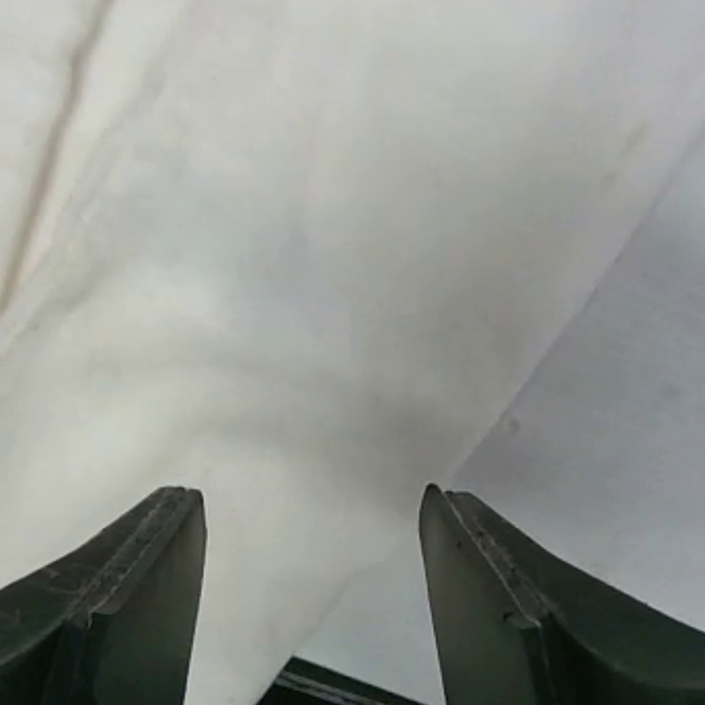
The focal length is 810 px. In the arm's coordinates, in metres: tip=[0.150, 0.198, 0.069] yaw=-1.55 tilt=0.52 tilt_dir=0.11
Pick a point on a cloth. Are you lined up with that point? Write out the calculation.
Cloth: at (276, 212)
Spot straight below the gripper: (315, 380)
Offset right in the picture ≈ -0.010 m
Offset up in the picture ≈ 0.043 m
Picture right, in the arm's axes = (cos(yaw), sin(yaw)) = (cos(-1.55), sin(-1.55)) = (0.021, -1.000)
Picture up, in the arm's axes = (-sin(yaw), cos(yaw)) = (1.000, 0.021)
Move = offset right × picture right + offset up × picture up = -0.010 × (0.021, -1.000) + 0.043 × (1.000, 0.021) = (0.043, 0.011) m
New position = tip + move = (0.150, 0.198) + (0.043, 0.011) = (0.193, 0.209) m
Distance to move = √(0.043² + 0.011²) = 0.044 m
Lined up (within 0.02 m)? 0.044 ≥ 0.02, so no
